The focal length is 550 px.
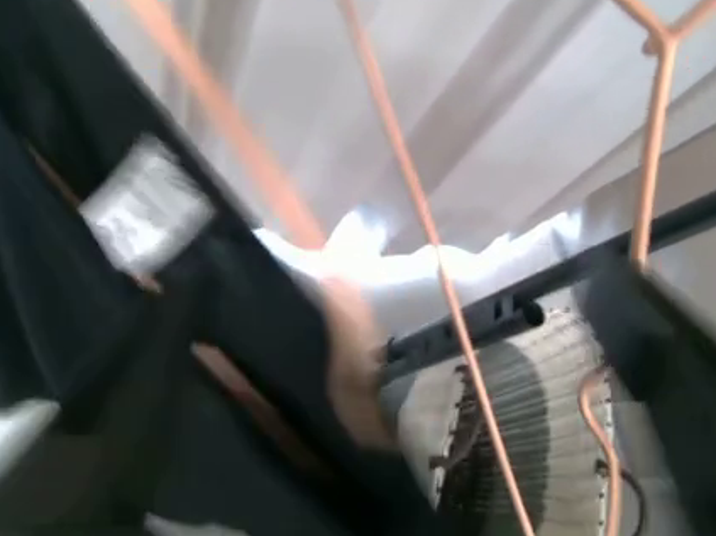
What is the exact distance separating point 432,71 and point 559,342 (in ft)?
1.613

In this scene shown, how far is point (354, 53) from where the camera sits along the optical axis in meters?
0.732

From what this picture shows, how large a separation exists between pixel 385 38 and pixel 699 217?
1.668ft

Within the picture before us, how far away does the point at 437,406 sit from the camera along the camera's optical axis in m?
0.759

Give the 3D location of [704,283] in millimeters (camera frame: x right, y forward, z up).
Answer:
(785, 1236, -34)

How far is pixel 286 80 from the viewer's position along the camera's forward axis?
2.567ft

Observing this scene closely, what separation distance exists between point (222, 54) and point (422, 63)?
269 mm

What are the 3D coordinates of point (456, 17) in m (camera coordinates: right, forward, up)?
(0.121, 0.681, 0.308)

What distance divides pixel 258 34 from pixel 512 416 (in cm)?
79.5

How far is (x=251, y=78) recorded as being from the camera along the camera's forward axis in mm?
771

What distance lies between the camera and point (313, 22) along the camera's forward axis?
686mm

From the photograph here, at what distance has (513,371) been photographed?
1.014 metres

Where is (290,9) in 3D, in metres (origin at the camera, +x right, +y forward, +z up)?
(-0.080, 0.661, 0.309)

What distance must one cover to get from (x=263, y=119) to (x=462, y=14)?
332mm

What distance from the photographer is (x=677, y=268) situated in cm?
128.4

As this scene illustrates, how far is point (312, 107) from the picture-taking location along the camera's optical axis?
845 millimetres

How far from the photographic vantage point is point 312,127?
2.913 ft
